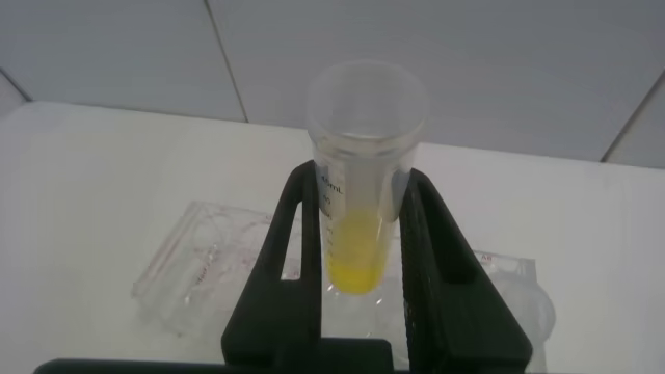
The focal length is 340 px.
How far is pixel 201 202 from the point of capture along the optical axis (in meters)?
0.36

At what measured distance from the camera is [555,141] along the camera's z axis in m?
0.34

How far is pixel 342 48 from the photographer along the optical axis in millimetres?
330

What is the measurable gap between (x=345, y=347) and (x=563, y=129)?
0.36m

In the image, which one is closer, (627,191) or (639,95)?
(639,95)

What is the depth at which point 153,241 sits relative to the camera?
33.2 cm

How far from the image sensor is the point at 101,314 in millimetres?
285

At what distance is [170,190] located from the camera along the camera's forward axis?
14.90 inches

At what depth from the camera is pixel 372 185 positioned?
0.351ft

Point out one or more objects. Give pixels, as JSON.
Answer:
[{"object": "clear tube rack", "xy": [203, 270]}]

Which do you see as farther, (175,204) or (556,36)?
(175,204)

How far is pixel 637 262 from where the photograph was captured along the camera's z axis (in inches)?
10.73

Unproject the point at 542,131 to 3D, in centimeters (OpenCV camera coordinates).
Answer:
(21.3, -5.9, 33.4)

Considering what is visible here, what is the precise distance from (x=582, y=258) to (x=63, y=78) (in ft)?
2.18

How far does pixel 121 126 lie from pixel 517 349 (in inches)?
21.18

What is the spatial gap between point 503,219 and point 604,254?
0.08m

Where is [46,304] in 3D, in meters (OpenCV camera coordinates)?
(-0.252, 0.101, 0.296)

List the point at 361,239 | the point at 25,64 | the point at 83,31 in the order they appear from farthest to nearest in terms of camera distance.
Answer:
1. the point at 25,64
2. the point at 83,31
3. the point at 361,239
